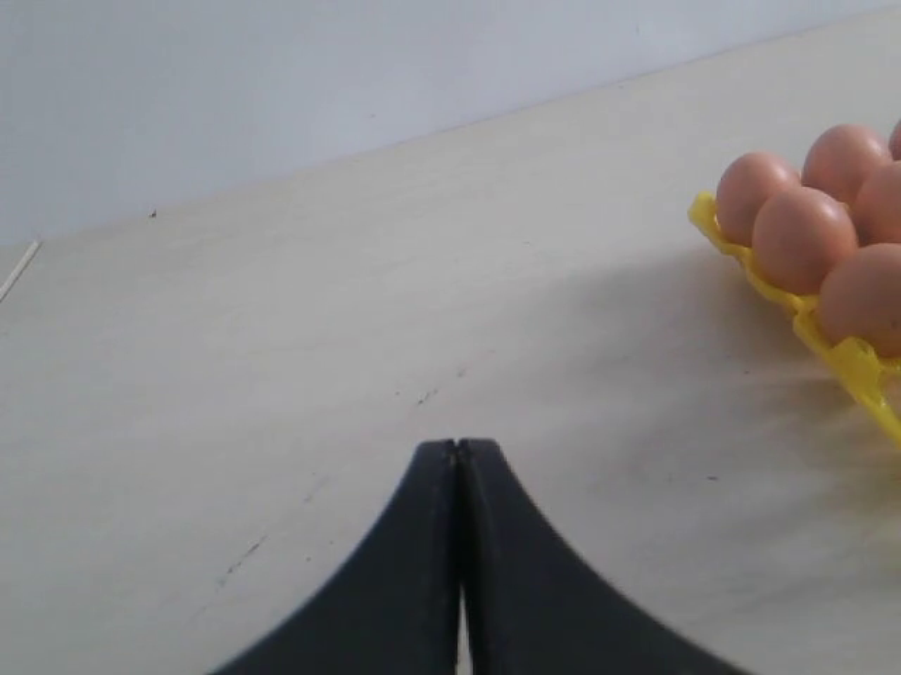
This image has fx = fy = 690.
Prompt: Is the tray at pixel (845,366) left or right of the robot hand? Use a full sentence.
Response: From the hand's current position, the tray at pixel (845,366) is to the right.

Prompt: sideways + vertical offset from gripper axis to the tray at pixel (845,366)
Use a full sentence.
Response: Aligning the claw with the tray at pixel (845,366) in gripper coordinates takes 0.153 m to the right and 0.046 m down.

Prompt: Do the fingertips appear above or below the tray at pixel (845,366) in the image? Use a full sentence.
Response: In the image, the fingertips are below the tray at pixel (845,366).

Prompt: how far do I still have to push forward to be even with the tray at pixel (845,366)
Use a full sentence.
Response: The axial distance from the jaws to the tray at pixel (845,366) is 0.147 m.

